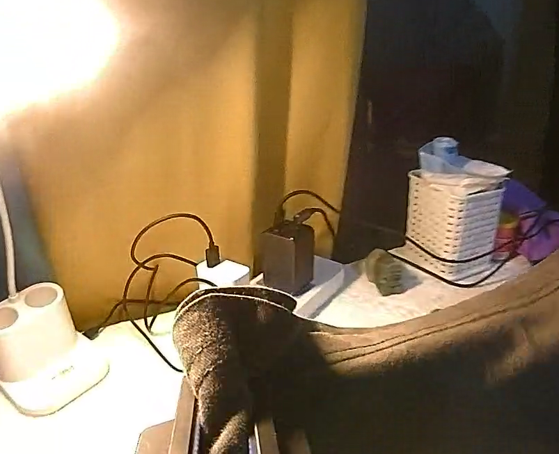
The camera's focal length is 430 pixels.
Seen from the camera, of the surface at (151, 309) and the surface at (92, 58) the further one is the surface at (151, 309).
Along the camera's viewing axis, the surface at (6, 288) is 34.1cm out.
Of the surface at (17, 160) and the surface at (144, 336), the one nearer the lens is the surface at (17, 160).
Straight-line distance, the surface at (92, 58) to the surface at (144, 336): 27.1cm.
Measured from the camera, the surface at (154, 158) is 37.4cm away.
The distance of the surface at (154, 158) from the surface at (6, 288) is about 18.8cm.
